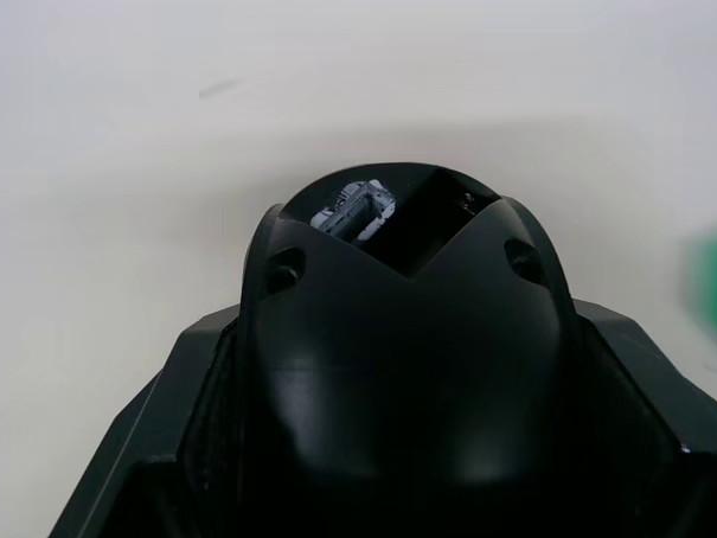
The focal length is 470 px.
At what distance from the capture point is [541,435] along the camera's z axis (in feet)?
0.221

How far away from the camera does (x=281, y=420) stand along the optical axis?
6.6 cm

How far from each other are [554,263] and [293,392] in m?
0.051

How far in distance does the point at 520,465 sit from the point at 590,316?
1.12 inches

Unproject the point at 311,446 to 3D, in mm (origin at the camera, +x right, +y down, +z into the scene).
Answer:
(-7, 25, 64)

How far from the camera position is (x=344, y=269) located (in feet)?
0.254

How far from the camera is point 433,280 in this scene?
77 mm

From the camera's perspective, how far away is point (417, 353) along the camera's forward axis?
0.229ft

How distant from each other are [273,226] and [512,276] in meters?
0.044

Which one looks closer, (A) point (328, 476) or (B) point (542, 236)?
(A) point (328, 476)

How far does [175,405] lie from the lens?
0.061 m

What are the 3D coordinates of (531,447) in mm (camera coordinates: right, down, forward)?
(25, 26, 67)

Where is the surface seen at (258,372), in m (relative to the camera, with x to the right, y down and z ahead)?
(-0.015, 0.016, 0.070)

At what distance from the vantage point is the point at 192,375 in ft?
0.218

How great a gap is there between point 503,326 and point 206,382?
0.149ft

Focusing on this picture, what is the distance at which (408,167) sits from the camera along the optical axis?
0.093 m

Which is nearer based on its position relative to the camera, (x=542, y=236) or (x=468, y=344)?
(x=468, y=344)

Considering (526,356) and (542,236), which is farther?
(542,236)

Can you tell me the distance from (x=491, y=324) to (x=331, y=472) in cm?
3.2

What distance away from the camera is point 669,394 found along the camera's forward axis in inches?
2.45
